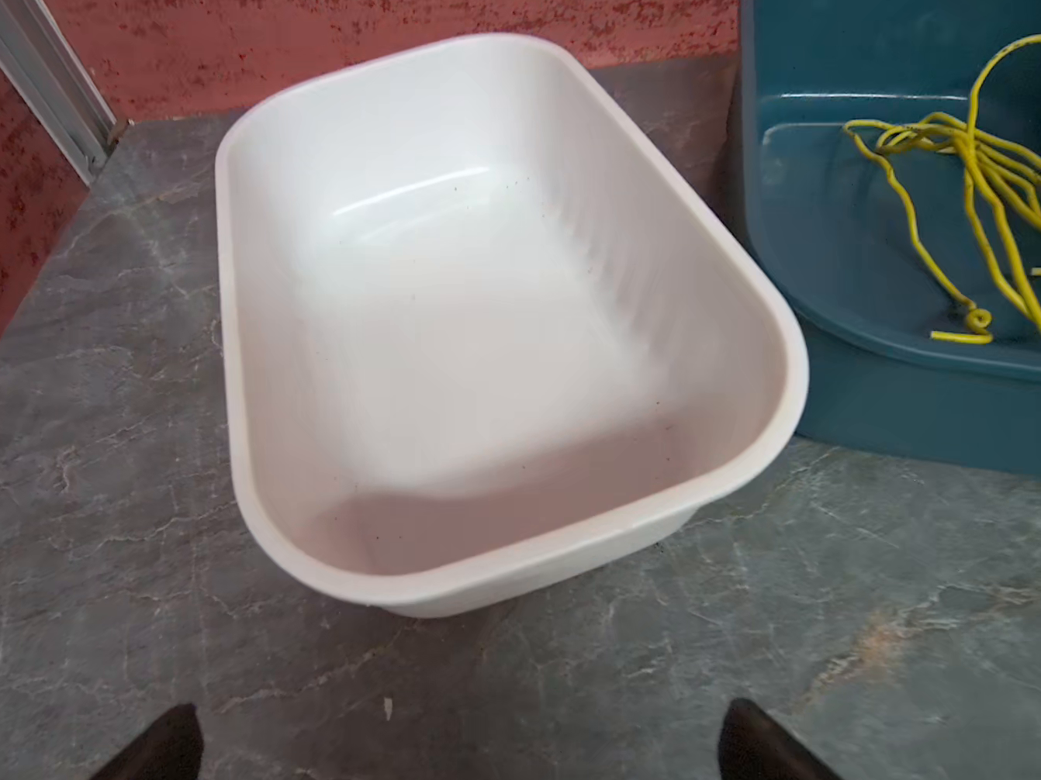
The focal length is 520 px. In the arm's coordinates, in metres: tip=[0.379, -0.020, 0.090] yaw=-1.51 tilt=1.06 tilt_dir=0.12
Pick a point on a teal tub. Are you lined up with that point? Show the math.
Teal tub: pixel (928, 422)
Where the gripper would land, going straight down: (484, 767)
Offset right in the picture ≈ 0.144 m
Offset up in the picture ≈ 0.080 m
Picture right, in the arm's axes = (cos(yaw), sin(yaw)) = (cos(-1.51), sin(-1.51)) = (0.061, -0.998)
Picture up, in the arm's axes = (-sin(yaw), cos(yaw)) = (0.998, 0.061)
Move = offset right × picture right + offset up × picture up = 0.144 × (0.061, -0.998) + 0.080 × (0.998, 0.061) = (0.089, -0.139) m
New position = tip + move = (0.379, -0.020) + (0.089, -0.139) = (0.468, -0.159) m
Distance to move = √(0.089² + (-0.139)²) = 0.165 m
Lined up (within 0.02 m)? 0.165 ≥ 0.02, so no
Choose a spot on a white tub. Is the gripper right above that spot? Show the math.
White tub: pixel (760, 326)
Where the gripper would land, going straight down: (484, 767)
Offset right in the picture ≈ 0.090 m
Offset up in the picture ≈ 0.098 m
Picture right, in the arm's axes = (cos(yaw), sin(yaw)) = (cos(-1.51), sin(-1.51)) = (0.061, -0.998)
Picture up, in the arm's axes = (-sin(yaw), cos(yaw)) = (0.998, 0.061)
Move = offset right × picture right + offset up × picture up = 0.090 × (0.061, -0.998) + 0.098 × (0.998, 0.061) = (0.103, -0.084) m
New position = tip + move = (0.379, -0.020) + (0.103, -0.084) = (0.482, -0.104) m
Distance to move = √(0.103² + (-0.084)²) = 0.133 m
Lined up (within 0.02 m)? 0.133 ≥ 0.02, so no
